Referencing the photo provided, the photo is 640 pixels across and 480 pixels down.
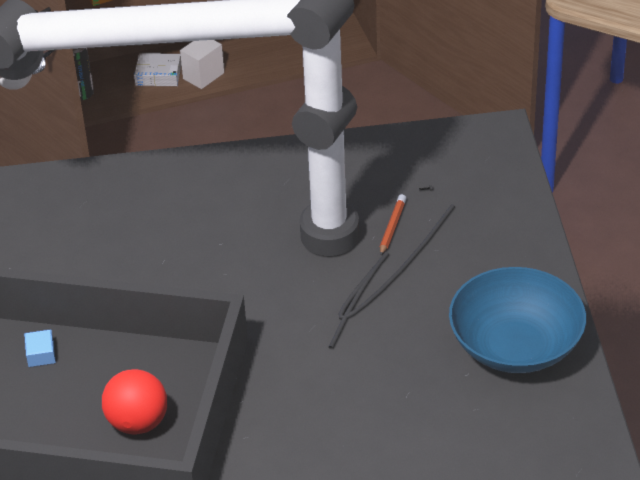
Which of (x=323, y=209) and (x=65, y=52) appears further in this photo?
(x=65, y=52)

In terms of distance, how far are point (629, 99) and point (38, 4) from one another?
4.299ft

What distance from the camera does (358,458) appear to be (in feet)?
6.804

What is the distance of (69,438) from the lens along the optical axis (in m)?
2.105

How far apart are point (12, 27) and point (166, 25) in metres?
0.174

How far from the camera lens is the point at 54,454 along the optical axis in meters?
1.996

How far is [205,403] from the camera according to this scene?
204.0 cm

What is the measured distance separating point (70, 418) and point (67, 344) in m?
0.114

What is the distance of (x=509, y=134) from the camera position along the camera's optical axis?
96.54 inches

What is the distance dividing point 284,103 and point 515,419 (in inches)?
76.01

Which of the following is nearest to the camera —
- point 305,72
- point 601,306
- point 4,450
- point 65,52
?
point 4,450

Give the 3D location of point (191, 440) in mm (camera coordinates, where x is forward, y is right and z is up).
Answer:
(2003, -136, -212)

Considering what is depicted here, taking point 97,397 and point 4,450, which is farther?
point 97,397

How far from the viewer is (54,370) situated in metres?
2.179

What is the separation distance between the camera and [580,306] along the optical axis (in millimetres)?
2164

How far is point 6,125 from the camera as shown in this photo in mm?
3631

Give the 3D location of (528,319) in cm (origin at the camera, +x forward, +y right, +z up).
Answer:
(220.8, 24.3, -9.3)
